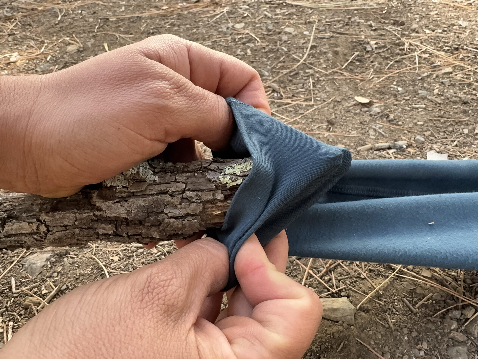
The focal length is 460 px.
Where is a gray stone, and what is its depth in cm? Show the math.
Pixel: (338, 309)
Edges: (322, 303), (353, 315)
Span in pixels = √((353 - 322)² + (315 - 303)²) = 33 px
Real span ≈ 3.0 cm
Distance from the camera = focal length × real span / span in pixels = 460 × 3.0 / 33 = 41.8 cm
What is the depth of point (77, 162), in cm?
30.2
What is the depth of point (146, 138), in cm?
31.0
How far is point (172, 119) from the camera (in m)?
0.311
